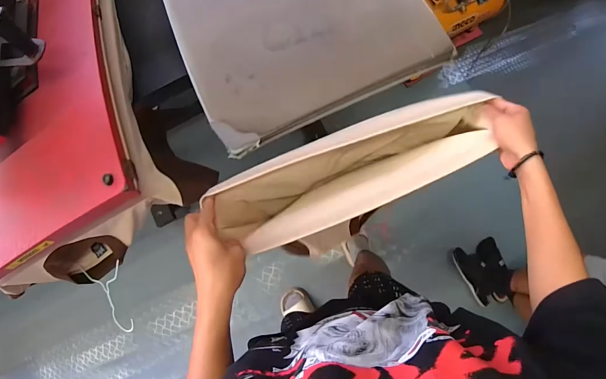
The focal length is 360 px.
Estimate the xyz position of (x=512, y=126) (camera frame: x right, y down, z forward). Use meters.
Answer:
(0.277, -0.083, 0.409)

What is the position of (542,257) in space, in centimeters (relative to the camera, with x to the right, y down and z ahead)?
(29.2, 9.0, 36.3)

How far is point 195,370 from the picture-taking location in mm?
372

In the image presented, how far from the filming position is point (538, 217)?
1.225ft

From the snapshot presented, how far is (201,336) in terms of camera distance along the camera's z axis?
387 millimetres

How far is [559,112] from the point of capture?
119.7cm

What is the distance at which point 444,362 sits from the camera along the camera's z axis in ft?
0.80

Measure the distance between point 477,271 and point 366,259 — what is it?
541mm

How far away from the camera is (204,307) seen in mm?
400

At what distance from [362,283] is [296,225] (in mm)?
352

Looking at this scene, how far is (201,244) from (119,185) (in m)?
0.12

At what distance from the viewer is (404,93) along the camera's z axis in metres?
1.45

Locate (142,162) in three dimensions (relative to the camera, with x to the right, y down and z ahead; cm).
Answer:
(-23.9, -3.6, 48.6)

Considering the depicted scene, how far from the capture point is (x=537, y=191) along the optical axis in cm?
37.4

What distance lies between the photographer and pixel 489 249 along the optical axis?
1.34 m
